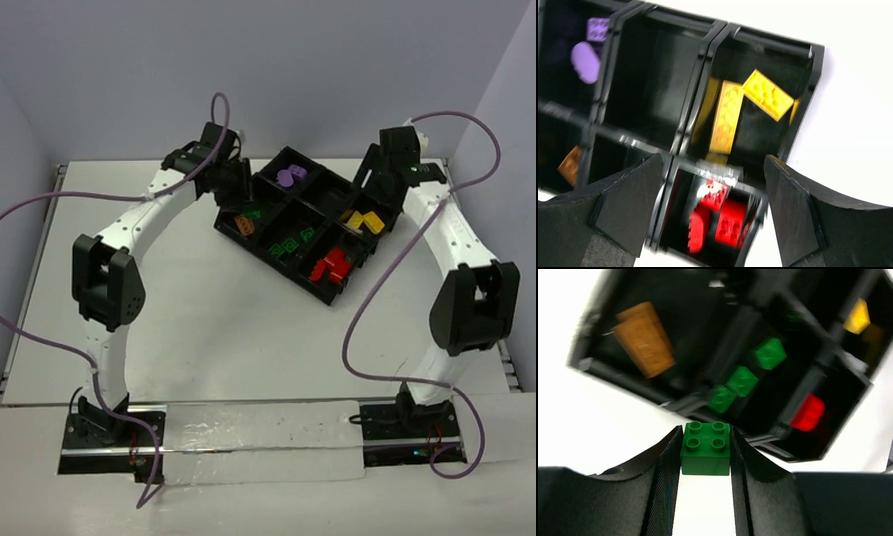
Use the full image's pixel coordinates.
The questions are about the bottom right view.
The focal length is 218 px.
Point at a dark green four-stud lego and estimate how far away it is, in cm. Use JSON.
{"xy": [705, 448], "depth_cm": 13.8}
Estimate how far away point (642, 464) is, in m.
0.082
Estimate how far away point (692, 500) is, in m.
0.363
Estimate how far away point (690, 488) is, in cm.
35.3
